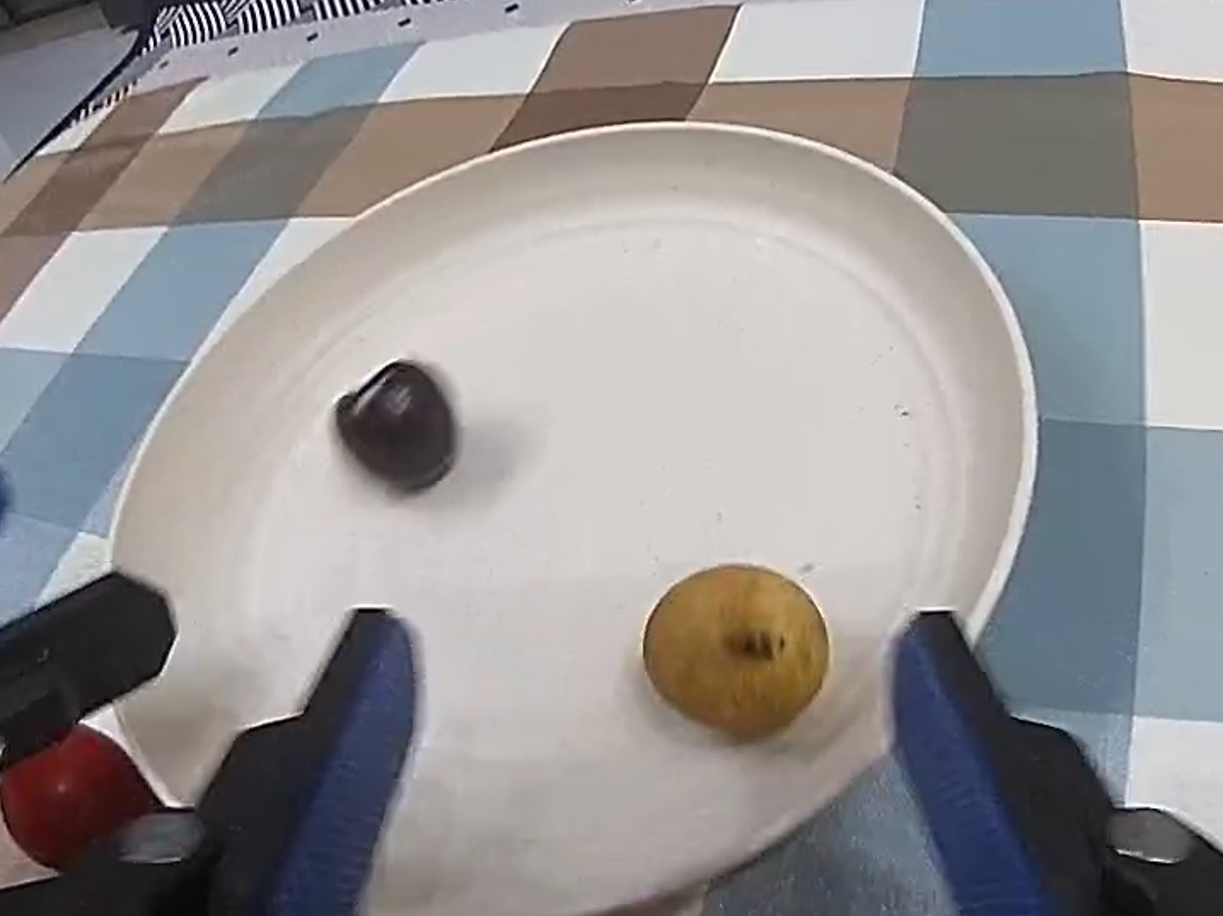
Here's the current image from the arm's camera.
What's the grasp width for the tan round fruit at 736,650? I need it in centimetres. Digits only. 3.0
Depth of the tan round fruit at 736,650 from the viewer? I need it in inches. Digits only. 6.4
